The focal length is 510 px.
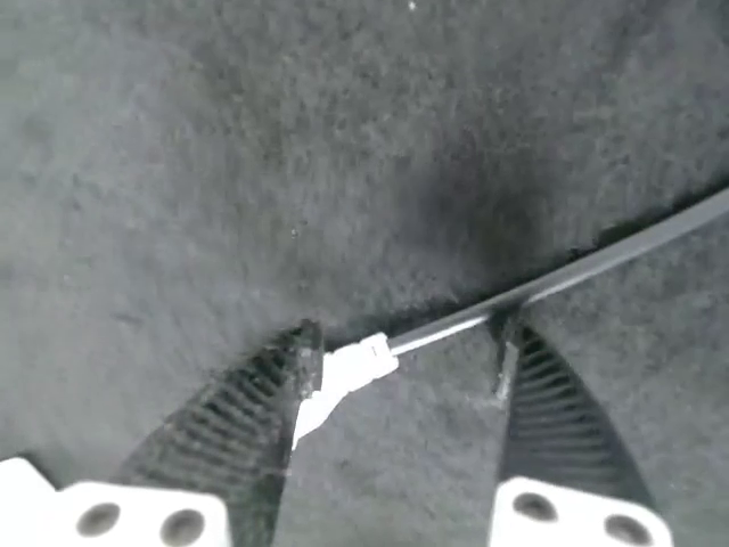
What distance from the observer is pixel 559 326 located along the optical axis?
0.136m

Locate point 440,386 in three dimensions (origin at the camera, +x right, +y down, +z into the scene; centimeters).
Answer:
(2.0, 3.3, 15.1)

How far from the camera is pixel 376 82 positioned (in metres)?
0.117

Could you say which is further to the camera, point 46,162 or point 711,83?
point 46,162

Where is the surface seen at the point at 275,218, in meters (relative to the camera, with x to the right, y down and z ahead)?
(-0.026, -0.015, 0.135)

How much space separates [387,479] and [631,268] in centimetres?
9.9

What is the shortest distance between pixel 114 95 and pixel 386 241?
76mm

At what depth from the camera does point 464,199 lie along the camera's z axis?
12.7 cm

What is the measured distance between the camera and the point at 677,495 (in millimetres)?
155

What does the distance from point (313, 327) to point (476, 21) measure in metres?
0.078

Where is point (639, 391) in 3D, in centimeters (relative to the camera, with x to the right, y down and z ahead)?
(7.3, 3.2, 14.2)

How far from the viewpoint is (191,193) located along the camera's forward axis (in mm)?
135

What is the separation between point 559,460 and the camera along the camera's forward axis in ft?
0.279

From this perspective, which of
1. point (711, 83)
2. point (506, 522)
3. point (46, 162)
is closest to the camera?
point (506, 522)

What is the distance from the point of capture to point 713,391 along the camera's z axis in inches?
5.47

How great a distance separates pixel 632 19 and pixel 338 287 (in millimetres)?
92

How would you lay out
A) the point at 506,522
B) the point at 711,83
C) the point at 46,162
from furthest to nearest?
the point at 46,162, the point at 711,83, the point at 506,522

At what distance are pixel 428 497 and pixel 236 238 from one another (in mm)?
104

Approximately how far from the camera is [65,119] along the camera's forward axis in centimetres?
13.1

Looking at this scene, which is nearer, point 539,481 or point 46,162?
point 539,481

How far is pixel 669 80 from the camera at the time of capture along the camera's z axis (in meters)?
0.111

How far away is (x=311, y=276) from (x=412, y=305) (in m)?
0.029

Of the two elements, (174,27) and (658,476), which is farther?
(658,476)
